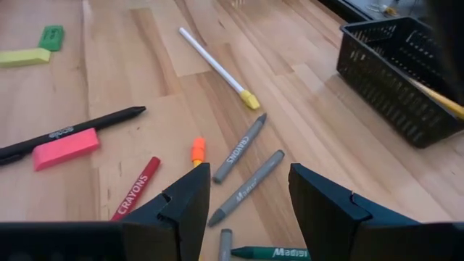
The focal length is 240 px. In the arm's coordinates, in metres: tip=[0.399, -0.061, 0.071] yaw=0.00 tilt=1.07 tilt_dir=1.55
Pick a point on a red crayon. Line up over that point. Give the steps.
Red crayon: at (134, 190)
Where the gripper would land: (239, 229)
Offset right in the image ≈ -0.080 m
Offset up in the image ≈ 0.026 m
Image right, in the arm's axes = (cos(yaw), sin(yaw)) = (cos(0.00), sin(0.00)) = (1.000, 0.000)
Image up, in the arm's axes = (-sin(yaw), cos(yaw)) = (0.000, 1.000)
Move = offset right × image right + offset up × image up = -0.080 × (1.000, 0.000) + 0.026 × (0.000, 1.000) = (-0.080, 0.026) m
Goal = tip + move = (0.399, -0.061) + (-0.080, 0.026) = (0.319, -0.035) m
Distance to move = √((-0.080)² + 0.026²) = 0.084 m
Lined up before the move (within 0.02 m)? 0.084 ≥ 0.02, so no
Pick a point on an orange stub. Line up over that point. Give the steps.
Orange stub: at (197, 151)
Where the gripper would land: (239, 229)
Offset right in the image ≈ -0.035 m
Offset up in the image ≈ 0.059 m
Image right, in the arm's axes = (cos(yaw), sin(yaw)) = (cos(0.00), sin(0.00)) = (1.000, 0.000)
Image up, in the arm's axes = (-sin(yaw), cos(yaw)) = (0.000, 1.000)
Move = offset right × image right + offset up × image up = -0.035 × (1.000, 0.000) + 0.059 × (0.000, 1.000) = (-0.035, 0.059) m
Goal = tip + move = (0.399, -0.061) + (-0.035, 0.059) = (0.364, -0.002) m
Distance to move = √((-0.035)² + 0.059²) = 0.069 m
Lined up before the move (within 0.02 m)? 0.069 ≥ 0.02, so no
